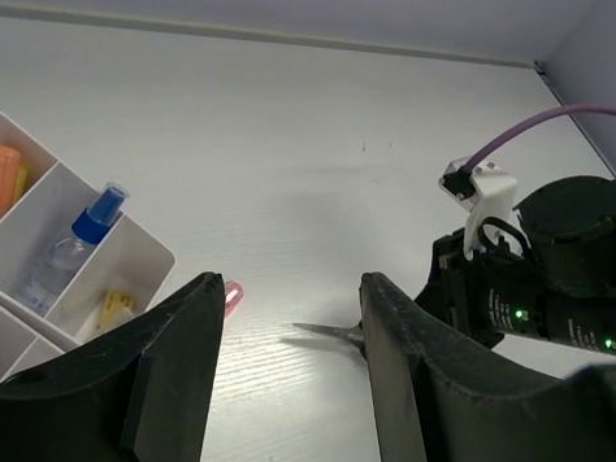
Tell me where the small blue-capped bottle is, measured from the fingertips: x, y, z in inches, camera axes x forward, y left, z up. [7.6, 6.3, -0.2]
